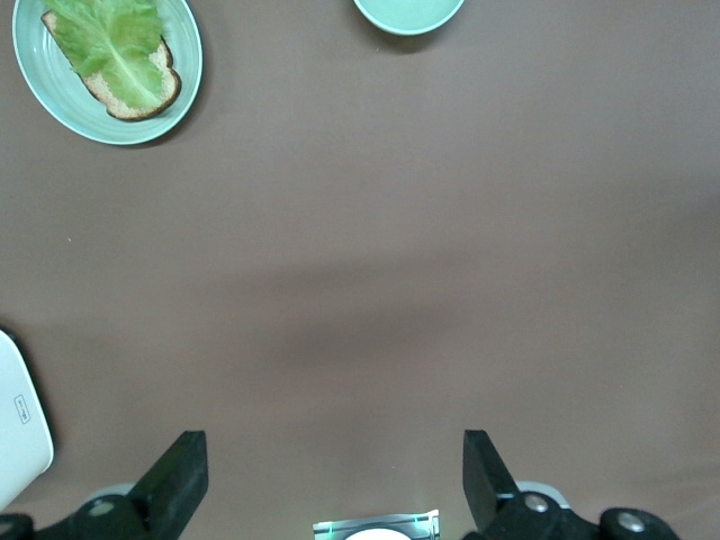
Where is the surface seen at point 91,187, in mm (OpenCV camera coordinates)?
(-335, -108, 532)

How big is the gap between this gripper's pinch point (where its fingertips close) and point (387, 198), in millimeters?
418

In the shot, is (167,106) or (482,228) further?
(482,228)

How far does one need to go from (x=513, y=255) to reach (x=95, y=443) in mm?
642

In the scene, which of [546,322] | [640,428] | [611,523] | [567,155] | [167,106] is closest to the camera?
[611,523]

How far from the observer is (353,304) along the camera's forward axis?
582 millimetres

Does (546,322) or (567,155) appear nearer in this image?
(567,155)

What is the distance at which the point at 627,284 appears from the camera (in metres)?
0.590

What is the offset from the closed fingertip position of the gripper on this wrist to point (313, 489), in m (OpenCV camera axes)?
(-0.065, 0.261, 0.487)

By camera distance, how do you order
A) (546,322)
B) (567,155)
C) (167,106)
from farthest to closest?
(546,322)
(567,155)
(167,106)

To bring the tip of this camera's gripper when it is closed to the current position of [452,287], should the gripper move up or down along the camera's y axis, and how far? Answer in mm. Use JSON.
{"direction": "up", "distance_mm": 45}

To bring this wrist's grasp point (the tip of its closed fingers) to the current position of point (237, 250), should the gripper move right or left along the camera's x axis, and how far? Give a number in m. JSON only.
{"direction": "left", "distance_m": 0.151}

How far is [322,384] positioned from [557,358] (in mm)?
333

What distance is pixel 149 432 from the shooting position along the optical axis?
2.026 feet

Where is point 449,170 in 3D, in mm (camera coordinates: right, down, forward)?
(107, -130, 544)

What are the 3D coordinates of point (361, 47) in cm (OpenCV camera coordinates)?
(-0.2, -26.5, 50.6)

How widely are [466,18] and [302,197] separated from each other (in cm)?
28.4

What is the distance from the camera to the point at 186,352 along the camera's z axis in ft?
1.935

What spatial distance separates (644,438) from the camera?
651mm

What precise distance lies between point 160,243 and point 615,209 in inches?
23.19

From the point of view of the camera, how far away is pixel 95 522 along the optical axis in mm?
98

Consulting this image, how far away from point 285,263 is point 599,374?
470 millimetres

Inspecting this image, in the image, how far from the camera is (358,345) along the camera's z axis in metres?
0.597

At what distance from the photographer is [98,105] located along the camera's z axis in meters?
0.499

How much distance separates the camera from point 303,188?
0.542m

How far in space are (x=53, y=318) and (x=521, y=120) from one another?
654 mm

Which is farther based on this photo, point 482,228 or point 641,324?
point 641,324
